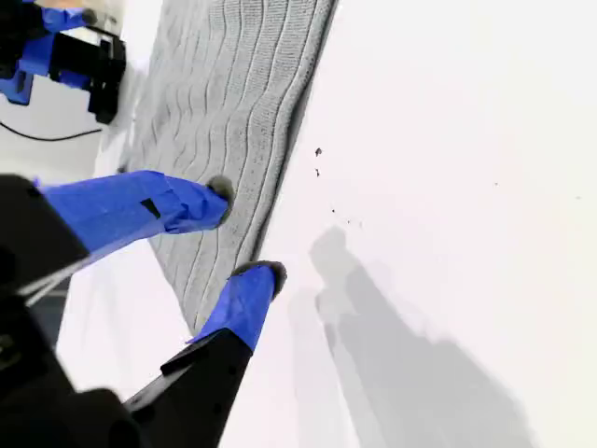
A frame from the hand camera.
am i right that the spot at pixel (584, 260) is further from camera than the spot at pixel (167, 408)
Answer: Yes
How much distance separates the camera from the spot at pixel (513, 145)?
Answer: Maybe 0.118m.
I want to know how far the spot at pixel (513, 145) is from the spot at pixel (584, 260).
Answer: Approximately 0.036m.
Report the point-to-point distance between the spot at pixel (556, 22) and the spot at pixel (167, 408).
Answer: It comes to 0.132m.
Is the spot at pixel (443, 203) at less than 0.082m from the camera?
Answer: No
